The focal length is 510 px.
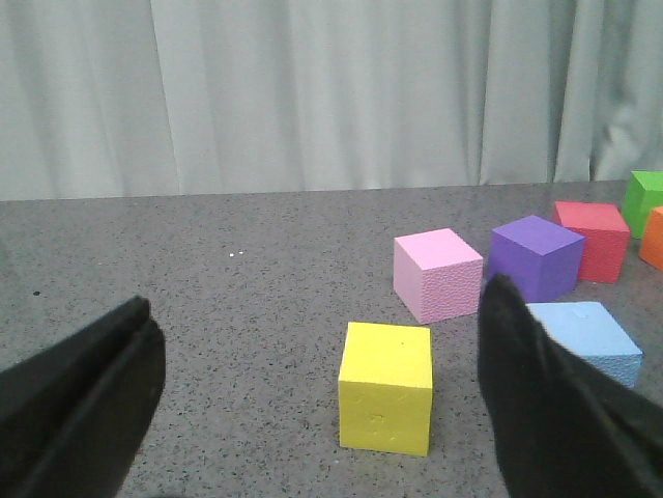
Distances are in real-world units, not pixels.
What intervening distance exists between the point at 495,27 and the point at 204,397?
1.803ft

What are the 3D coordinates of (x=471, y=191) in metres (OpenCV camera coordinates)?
(0.203, -0.050, 0.740)

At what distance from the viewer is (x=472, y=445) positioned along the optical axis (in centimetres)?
35.2

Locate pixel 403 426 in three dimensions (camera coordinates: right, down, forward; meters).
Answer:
(0.047, 0.132, 0.337)

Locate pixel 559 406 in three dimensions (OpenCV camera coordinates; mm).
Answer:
(35, 28, 79)

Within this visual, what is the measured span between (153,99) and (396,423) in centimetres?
55.3

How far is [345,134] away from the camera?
0.728 meters

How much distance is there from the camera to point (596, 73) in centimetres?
68.2

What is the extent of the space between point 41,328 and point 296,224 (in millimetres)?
307

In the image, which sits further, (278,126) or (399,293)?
(278,126)

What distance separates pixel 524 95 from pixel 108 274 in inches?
22.57

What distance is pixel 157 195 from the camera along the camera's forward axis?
764mm

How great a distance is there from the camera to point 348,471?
337mm

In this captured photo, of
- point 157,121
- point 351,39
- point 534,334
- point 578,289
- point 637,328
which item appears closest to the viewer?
point 534,334

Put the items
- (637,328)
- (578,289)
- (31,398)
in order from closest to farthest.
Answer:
(31,398) → (637,328) → (578,289)

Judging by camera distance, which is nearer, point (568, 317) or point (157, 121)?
point (568, 317)

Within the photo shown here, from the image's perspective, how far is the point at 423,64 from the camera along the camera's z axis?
26.80 inches

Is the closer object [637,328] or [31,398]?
[31,398]

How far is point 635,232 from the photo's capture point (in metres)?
0.596

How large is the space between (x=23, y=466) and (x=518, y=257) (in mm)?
471

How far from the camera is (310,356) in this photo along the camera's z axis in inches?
17.22

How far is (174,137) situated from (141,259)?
209 mm

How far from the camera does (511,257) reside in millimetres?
491
